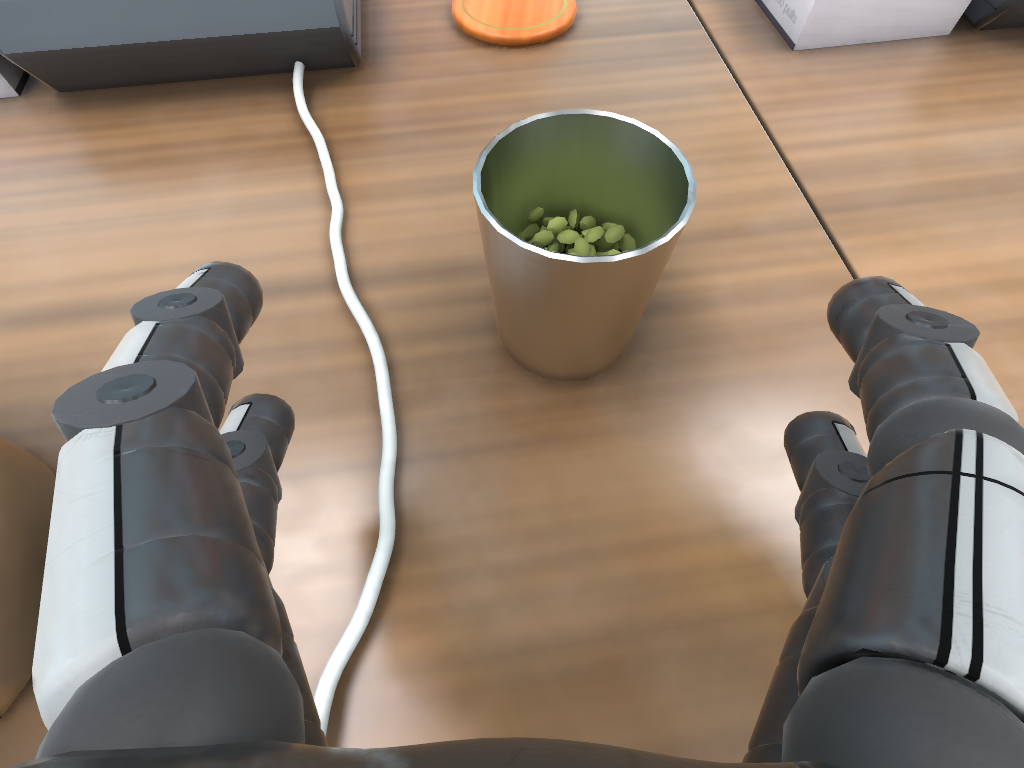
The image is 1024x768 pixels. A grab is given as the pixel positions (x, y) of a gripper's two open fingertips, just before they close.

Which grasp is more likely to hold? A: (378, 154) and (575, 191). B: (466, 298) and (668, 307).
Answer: B

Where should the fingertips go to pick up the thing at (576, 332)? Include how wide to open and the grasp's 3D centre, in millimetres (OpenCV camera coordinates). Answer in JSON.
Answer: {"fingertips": [[461, 277], [679, 304]], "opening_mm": 90, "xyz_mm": [23, -38, 220]}

